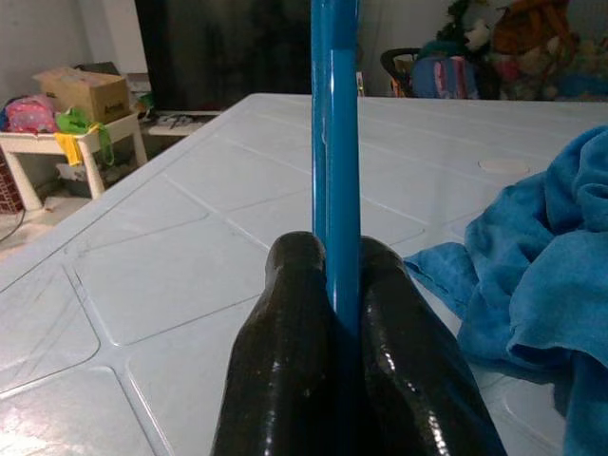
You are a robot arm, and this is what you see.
<question>What's the distance to the spot at [350, 269] from the camera position? Tell me briefly.</question>
<answer>The spot at [350, 269] is at a depth of 7.0 centimetres.</answer>
<question>How far into the scene is the spot at [413, 288], counting from the camera? Tell me briefly.</question>
<answer>From the lens, the spot at [413, 288] is about 7.1 centimetres away.</answer>
<question>does the spot at [138, 379] sit further than 10 centimetres away from the lens</question>
<answer>Yes</answer>
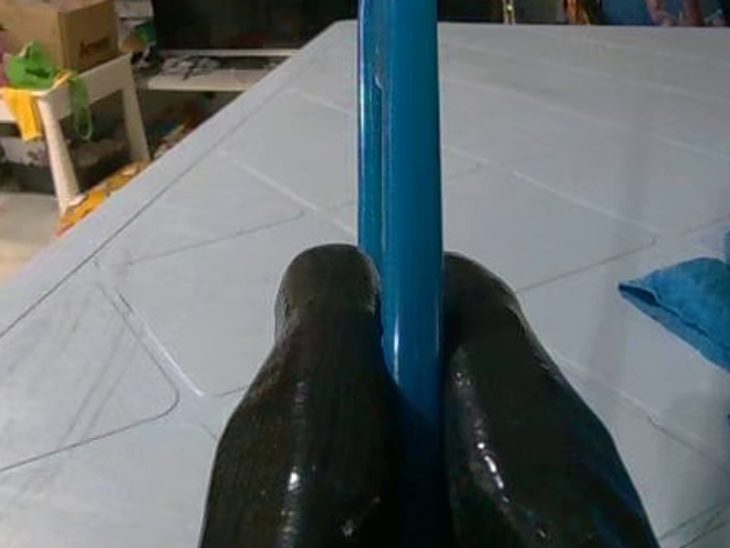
<question>What's the distance to the spot at [665, 408] from the camera position? Tell me briefly.</question>
<answer>The spot at [665, 408] is at a depth of 22.7 centimetres.</answer>
<question>How far into the scene is the spot at [485, 129], counting from the camera? Tell me briefly.</question>
<answer>From the lens, the spot at [485, 129] is about 46.7 centimetres away.</answer>
<question>does the spot at [704, 202] sit further than 67 centimetres away from the lens</question>
<answer>No</answer>
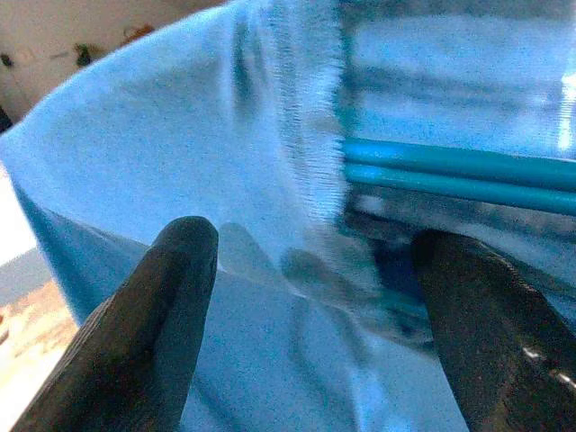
<question>What's the distance to the spot at [472, 157] from the camera position? Tell me briefly.</question>
<answer>The spot at [472, 157] is at a depth of 7.2 centimetres.</answer>
<question>How far into the scene is the spot at [383, 55], counting from the camera? Tell me briefly.</question>
<answer>From the lens, the spot at [383, 55] is about 7.6 centimetres away.</answer>
<question>does the spot at [271, 109] sit further than 20 centimetres away from the lens</question>
<answer>No</answer>
